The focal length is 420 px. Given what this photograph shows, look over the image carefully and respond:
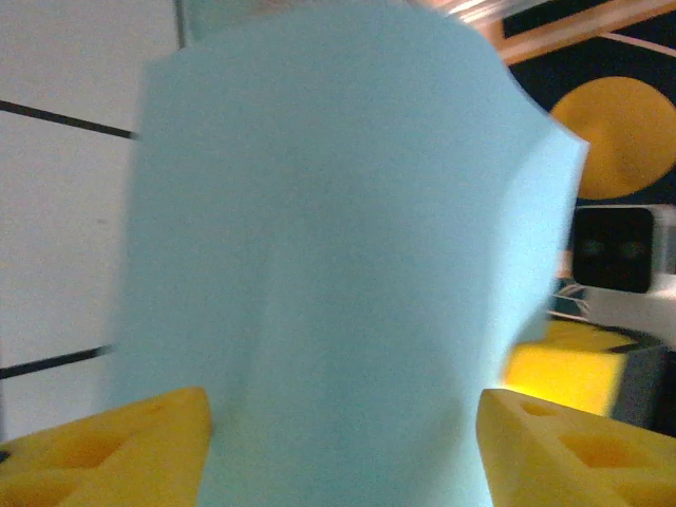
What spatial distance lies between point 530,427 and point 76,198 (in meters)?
0.187

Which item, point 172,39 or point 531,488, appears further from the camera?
point 172,39

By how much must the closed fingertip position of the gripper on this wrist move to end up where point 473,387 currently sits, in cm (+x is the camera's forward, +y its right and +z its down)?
(2.4, 3.8, 0.3)

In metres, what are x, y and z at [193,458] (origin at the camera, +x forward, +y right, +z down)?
(0.085, -0.029, 0.042)

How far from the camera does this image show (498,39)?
0.683 m

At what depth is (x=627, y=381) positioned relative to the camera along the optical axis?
6.00 inches

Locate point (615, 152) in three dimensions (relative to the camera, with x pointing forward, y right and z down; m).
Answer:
(0.604, 0.407, -0.151)

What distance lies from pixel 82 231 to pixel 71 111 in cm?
5.3

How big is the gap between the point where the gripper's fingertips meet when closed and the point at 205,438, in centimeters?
3.1

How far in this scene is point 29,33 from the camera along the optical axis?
169 mm

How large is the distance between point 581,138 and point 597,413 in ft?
1.974

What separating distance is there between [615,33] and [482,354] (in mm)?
693

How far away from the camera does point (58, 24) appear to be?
0.587 feet

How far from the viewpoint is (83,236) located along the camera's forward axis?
0.178m

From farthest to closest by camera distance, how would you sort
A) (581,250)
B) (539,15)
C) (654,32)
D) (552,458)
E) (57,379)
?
1. (539,15)
2. (654,32)
3. (581,250)
4. (57,379)
5. (552,458)

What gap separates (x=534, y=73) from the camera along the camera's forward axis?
25.84 inches

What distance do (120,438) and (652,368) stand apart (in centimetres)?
18.5

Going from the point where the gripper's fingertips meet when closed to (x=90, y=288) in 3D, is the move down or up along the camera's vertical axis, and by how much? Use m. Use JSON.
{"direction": "up", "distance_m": 0.020}

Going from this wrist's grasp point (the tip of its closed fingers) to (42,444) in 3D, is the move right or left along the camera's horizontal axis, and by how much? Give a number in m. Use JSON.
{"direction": "left", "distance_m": 0.048}

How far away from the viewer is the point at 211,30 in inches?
9.44

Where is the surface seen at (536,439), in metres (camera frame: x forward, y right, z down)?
(0.068, 0.033, 0.030)

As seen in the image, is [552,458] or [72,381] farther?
[72,381]

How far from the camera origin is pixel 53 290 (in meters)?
0.165

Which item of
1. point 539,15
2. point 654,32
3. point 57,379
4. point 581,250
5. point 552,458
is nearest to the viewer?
point 552,458

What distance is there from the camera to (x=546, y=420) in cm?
7.4

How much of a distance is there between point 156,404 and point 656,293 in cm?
21.5
